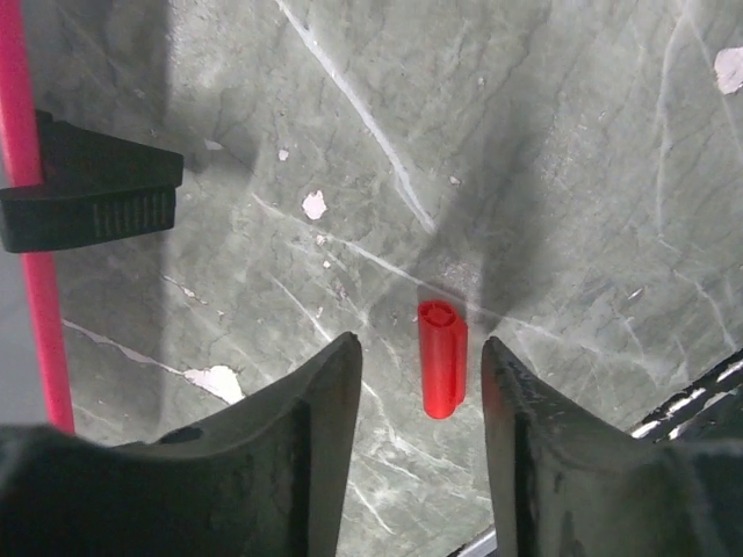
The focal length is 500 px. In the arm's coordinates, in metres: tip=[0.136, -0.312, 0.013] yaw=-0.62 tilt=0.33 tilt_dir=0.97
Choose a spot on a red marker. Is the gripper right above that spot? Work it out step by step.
Red marker: pixel (441, 324)
Where the gripper would land: (421, 340)
Error right in the picture ≈ 0.007 m
Error up in the picture ≈ 0.005 m
Picture right, in the arm's axes = (cos(yaw), sin(yaw)) = (cos(-0.62), sin(-0.62)) = (0.814, -0.581)
Picture up, in the arm's axes = (-sin(yaw), cos(yaw)) = (0.581, 0.814)
Move = error right × picture right + error up × picture up = 0.007 × (0.814, -0.581) + 0.005 × (0.581, 0.814) = (0.009, 0.000) m
New position = tip + move = (0.136, -0.312) + (0.009, 0.000) = (0.145, -0.312) m
Length of the move = √(0.009² + 0.000²) = 0.009 m
Lined up (within 0.02 m)? 0.009 < 0.02, so yes
